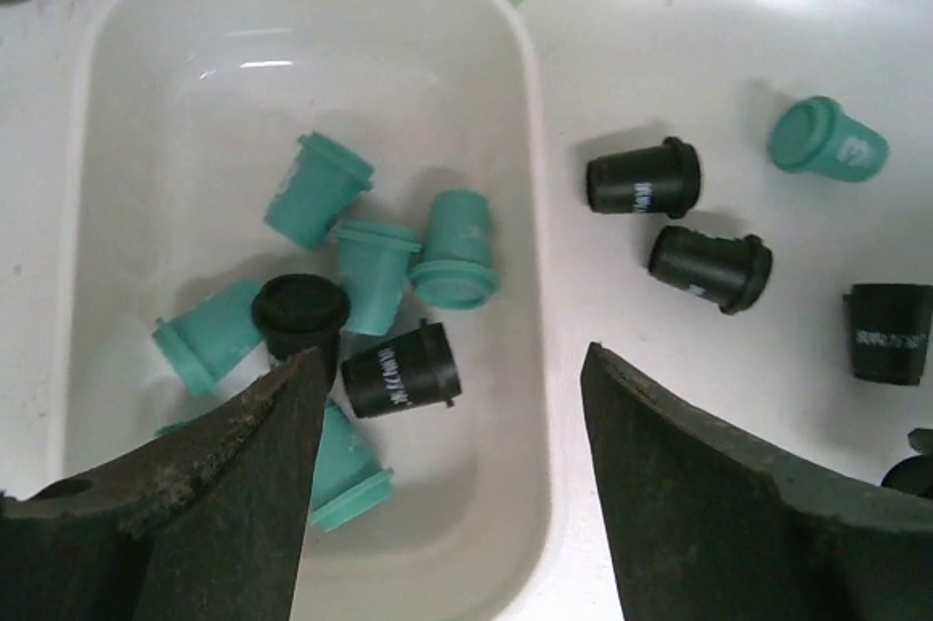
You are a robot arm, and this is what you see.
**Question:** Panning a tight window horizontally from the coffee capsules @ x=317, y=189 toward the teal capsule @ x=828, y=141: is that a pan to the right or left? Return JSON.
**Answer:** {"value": "right"}

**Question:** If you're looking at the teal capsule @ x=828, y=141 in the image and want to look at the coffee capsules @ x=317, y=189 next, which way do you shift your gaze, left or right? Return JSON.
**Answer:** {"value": "left"}

